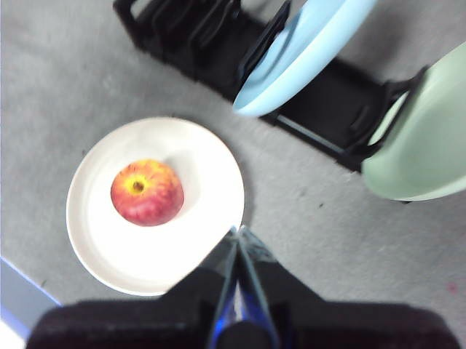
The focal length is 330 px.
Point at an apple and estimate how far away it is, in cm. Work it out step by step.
Location: (146, 192)
Edge pixels: (113, 204), (180, 182)
Span in pixels = √((180 − 113)² + (204 − 182)²) = 71 px
Real span ≈ 6.9 cm
Distance = focal length × real span / span in pixels = 330 × 6.9 / 71 = 32.1 cm
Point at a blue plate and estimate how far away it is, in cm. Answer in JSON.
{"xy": [324, 25], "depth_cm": 23.6}
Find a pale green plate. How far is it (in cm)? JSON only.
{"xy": [419, 163], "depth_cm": 31.0}
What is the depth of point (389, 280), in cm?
35.3
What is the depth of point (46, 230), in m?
0.388
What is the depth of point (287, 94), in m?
0.268
